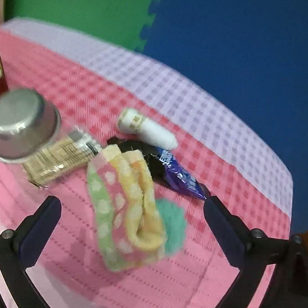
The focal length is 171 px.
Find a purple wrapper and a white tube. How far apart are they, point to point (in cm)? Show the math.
Purple wrapper: at (178, 176), depth ≈ 20.7 cm
White tube: at (147, 127), depth ≈ 20.8 cm
Gap across the image ≈ 7.1 cm
Depth gap = 20.8 - 20.7 = 0.1 cm
Straight-line distance = sqrt(gap across the image^2 + depth gap^2) = sqrt(7.1^2 + 0.1^2) = 7.1 cm
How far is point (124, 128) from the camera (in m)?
0.21
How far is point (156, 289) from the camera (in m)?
0.15
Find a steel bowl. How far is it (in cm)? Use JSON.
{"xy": [23, 123], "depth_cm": 17.9}
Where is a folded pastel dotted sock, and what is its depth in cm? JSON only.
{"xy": [122, 206], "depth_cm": 15.7}
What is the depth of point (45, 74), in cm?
29.7
